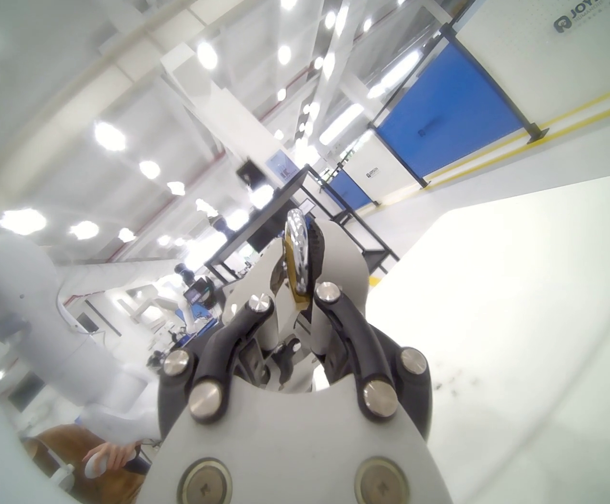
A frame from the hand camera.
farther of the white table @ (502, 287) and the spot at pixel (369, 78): The spot at pixel (369, 78)
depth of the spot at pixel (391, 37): 404 cm
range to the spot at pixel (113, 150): 273 cm
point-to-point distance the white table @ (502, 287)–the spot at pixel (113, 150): 384 cm
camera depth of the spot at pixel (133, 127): 269 cm
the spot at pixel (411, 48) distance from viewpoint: 427 cm
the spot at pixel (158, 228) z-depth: 460 cm
